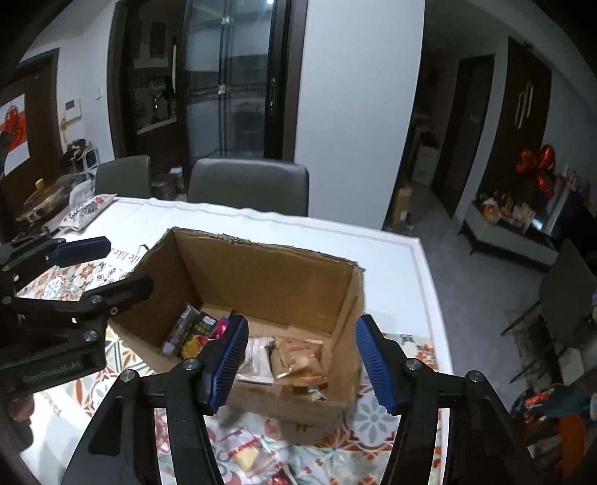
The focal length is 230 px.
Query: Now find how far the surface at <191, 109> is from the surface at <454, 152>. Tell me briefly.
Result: About 292.2 centimetres, straight-line.
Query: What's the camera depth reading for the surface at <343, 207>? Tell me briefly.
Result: Roughly 137.2 centimetres from the viewpoint.
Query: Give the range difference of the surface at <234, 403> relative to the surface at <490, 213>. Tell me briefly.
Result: Close to -128.2 centimetres.
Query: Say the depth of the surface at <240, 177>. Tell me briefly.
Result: The depth is 60.3 centimetres.
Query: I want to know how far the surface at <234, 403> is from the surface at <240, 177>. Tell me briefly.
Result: Roughly 55.9 centimetres in a straight line.
